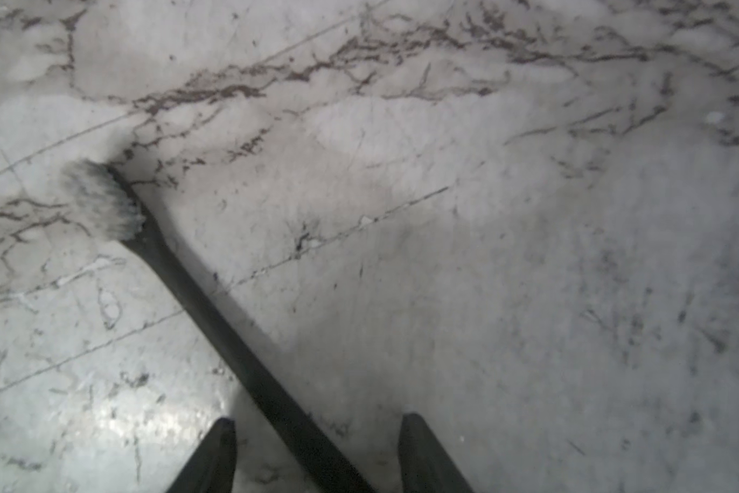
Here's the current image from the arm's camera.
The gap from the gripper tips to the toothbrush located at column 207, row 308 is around 4 cm.
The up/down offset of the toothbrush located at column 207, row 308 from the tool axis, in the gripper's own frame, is 3 cm up.
